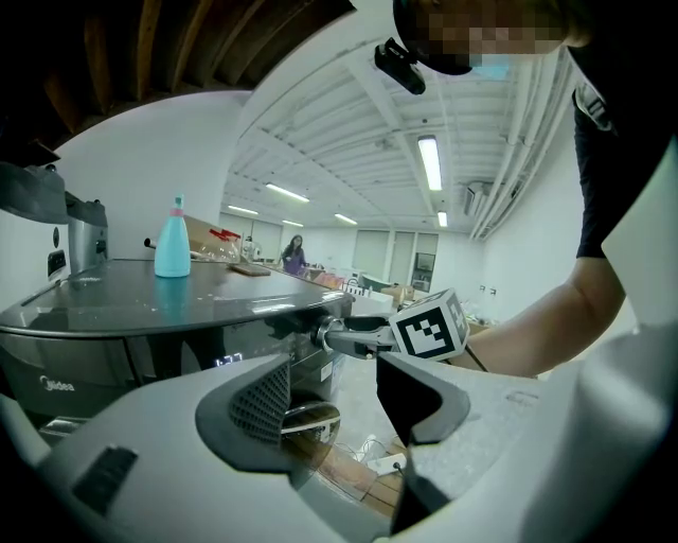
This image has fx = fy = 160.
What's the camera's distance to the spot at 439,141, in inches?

60

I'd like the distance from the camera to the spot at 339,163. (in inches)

107

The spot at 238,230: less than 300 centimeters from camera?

nope

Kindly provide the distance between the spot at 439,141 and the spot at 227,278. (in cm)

262

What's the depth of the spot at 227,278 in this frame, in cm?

34

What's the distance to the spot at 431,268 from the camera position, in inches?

179

